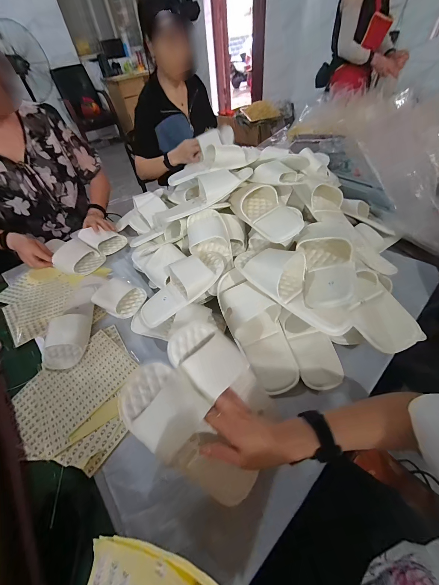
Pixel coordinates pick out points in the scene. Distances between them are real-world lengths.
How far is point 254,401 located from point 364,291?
326 mm

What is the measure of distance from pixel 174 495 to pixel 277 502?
0.530ft

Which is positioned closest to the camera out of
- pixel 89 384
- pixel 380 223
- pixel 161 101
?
pixel 89 384

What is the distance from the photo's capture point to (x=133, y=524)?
34.6 centimetres

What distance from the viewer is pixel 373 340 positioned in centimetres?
44.6

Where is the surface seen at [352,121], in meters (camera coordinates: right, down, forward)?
(0.576, -0.741, 1.020)

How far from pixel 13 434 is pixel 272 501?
1.474 feet

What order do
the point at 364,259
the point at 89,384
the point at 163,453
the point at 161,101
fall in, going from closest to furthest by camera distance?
1. the point at 163,453
2. the point at 89,384
3. the point at 364,259
4. the point at 161,101

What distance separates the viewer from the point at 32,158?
0.77 meters

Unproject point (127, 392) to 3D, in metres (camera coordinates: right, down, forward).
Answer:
(-0.131, 0.143, 0.335)

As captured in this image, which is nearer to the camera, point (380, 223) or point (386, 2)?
point (380, 223)

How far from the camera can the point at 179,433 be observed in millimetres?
323

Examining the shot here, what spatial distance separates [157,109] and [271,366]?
1.24 m

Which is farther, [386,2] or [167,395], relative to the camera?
[386,2]

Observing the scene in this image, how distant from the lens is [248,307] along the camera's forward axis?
0.49 metres

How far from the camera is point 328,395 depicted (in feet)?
1.43

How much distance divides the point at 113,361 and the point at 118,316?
121 mm

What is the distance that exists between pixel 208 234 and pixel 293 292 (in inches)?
10.20

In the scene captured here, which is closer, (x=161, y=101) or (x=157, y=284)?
(x=157, y=284)

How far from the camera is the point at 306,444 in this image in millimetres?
296

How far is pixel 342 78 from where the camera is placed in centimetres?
152.1

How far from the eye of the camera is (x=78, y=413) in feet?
1.47

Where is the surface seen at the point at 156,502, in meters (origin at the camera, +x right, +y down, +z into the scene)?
(-0.099, 0.329, 0.369)
